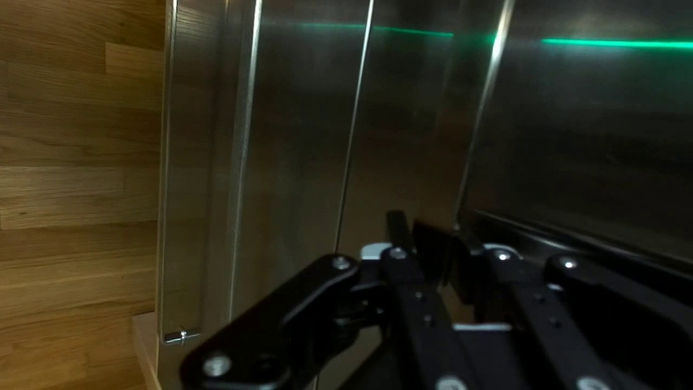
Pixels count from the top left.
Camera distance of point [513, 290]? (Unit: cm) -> 10.1 cm.
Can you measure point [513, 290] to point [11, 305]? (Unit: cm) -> 91.1 cm.
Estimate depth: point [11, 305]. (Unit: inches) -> 28.2 in.
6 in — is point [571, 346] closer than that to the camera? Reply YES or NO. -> YES.
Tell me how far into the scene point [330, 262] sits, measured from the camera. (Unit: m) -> 0.120 m.
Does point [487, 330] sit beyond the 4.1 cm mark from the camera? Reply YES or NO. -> YES.
